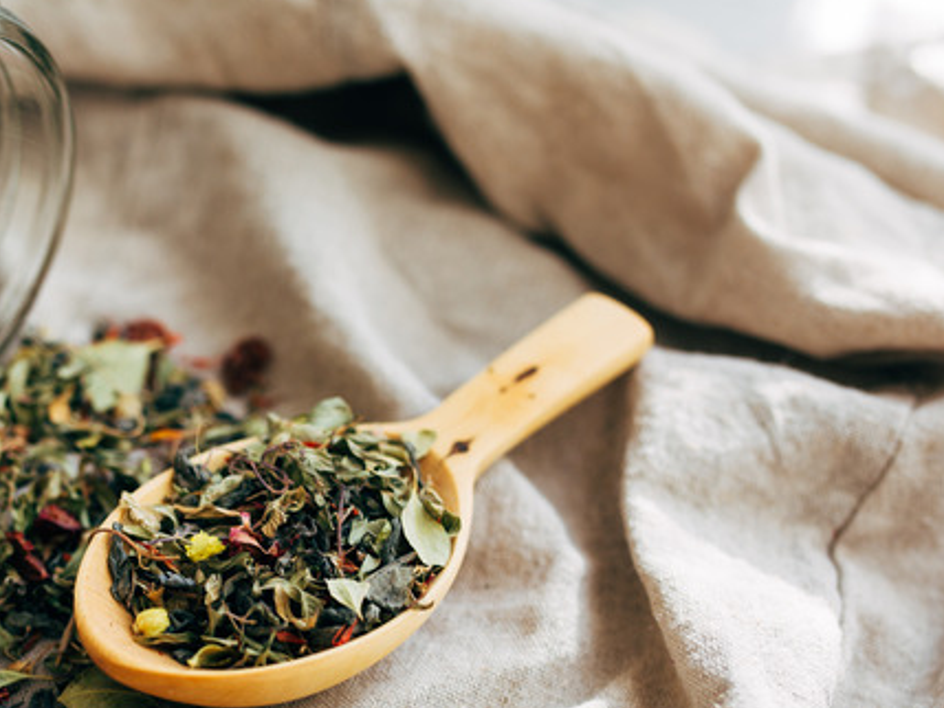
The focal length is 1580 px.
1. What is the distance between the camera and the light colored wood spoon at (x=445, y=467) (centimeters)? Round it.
From the viewpoint of this photo, the light colored wood spoon at (x=445, y=467) is 26 centimeters away.
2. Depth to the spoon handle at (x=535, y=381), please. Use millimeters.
The camera is separated from the spoon handle at (x=535, y=381) by 273 millimeters.
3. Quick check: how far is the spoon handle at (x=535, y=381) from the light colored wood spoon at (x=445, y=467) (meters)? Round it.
distance from the spoon handle at (x=535, y=381) to the light colored wood spoon at (x=445, y=467) is roughly 0.03 meters
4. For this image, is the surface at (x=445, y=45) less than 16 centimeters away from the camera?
No
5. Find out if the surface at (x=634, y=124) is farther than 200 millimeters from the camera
Yes
